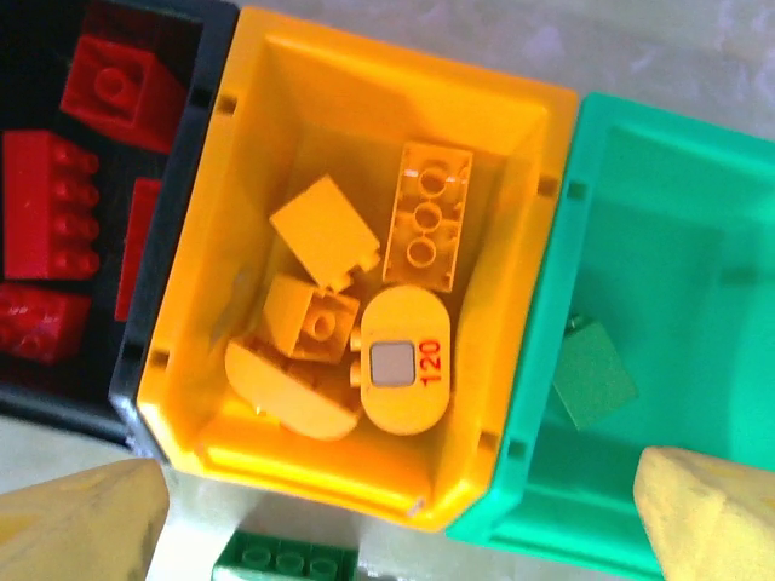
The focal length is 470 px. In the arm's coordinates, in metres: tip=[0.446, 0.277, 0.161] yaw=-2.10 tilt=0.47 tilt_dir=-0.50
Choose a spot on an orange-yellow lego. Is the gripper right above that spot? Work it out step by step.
Orange-yellow lego: pixel (431, 190)
Where the gripper would land: (402, 386)
Offset right in the picture: about 0.017 m
Offset up in the picture: about 0.086 m
Picture right, in the arm's axes = (cos(yaw), sin(yaw)) = (cos(-2.10), sin(-2.10)) = (-0.505, -0.863)
Picture up, in the arm's axes = (-sin(yaw), cos(yaw)) = (0.863, -0.505)
Move = offset right * picture right + offset up * picture up = 0.017 * (-0.505, -0.863) + 0.086 * (0.863, -0.505) = (0.066, -0.058) m
Target = tip + move = (0.446, 0.277) + (0.066, -0.058) = (0.512, 0.219) m
Length of the move = sqrt(0.066^2 + (-0.058)^2) = 0.088 m
Lined up (within 0.02 m)? 0.088 >= 0.02, so no
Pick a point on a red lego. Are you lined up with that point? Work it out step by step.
Red lego: pixel (50, 199)
Where the gripper would land: (402, 386)
Offset right in the picture: about -0.150 m
Offset up in the picture: about 0.085 m
Picture right, in the arm's axes = (cos(yaw), sin(yaw)) = (cos(-2.10), sin(-2.10)) = (-0.505, -0.863)
Picture up, in the arm's axes = (-sin(yaw), cos(yaw)) = (0.863, -0.505)
Move = offset right * picture right + offset up * picture up = -0.150 * (-0.505, -0.863) + 0.085 * (0.863, -0.505) = (0.149, 0.087) m
Target = tip + move = (0.446, 0.277) + (0.149, 0.087) = (0.595, 0.364) m
Length of the move = sqrt(0.149^2 + 0.087^2) = 0.173 m
Lined up (within 0.02 m)? 0.173 >= 0.02, so no
